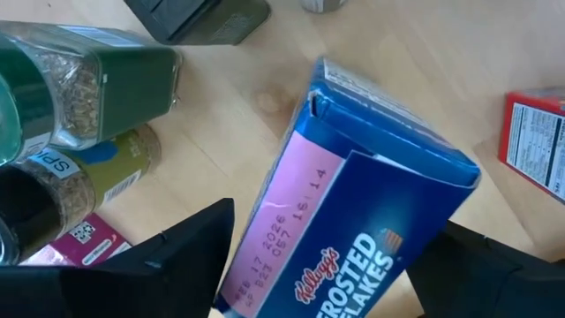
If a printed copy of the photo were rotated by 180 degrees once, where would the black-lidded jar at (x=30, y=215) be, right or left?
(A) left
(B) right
B
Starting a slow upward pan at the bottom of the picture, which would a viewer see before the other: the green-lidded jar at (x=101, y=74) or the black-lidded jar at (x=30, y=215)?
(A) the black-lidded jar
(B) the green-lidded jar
A
